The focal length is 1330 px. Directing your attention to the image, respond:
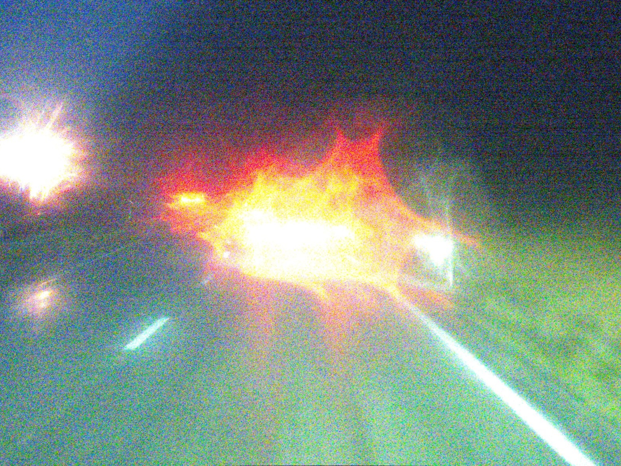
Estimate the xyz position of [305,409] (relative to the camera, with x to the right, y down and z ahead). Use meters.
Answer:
(-0.04, 1.31, 9.89)

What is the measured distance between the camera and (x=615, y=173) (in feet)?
103

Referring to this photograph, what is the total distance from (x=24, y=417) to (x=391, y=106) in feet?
174

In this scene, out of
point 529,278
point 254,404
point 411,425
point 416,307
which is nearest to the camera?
point 411,425

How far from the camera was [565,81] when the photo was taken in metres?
32.6

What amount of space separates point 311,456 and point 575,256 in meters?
14.1

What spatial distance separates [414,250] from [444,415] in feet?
52.5

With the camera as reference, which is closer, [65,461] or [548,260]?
[65,461]

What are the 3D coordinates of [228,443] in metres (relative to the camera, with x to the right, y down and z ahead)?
(-0.54, 1.38, 8.79)

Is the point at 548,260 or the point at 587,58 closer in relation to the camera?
the point at 548,260

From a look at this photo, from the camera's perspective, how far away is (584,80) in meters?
31.0

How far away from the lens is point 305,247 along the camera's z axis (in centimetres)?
2666

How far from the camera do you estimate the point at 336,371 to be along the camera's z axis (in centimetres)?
1254

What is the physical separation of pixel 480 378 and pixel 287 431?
13.2 feet

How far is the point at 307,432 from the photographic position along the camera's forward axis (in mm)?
8948

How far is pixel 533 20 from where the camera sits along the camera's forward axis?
108 feet

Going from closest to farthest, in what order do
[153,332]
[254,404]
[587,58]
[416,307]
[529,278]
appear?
[254,404]
[153,332]
[416,307]
[529,278]
[587,58]

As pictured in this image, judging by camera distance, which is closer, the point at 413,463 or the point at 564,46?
the point at 413,463

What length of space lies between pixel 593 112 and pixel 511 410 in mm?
22871

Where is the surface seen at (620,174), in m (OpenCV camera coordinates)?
(7.25, -1.37, 31.14)

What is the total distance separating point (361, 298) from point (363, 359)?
12881mm

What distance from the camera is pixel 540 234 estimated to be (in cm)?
2733

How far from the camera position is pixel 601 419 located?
924 cm
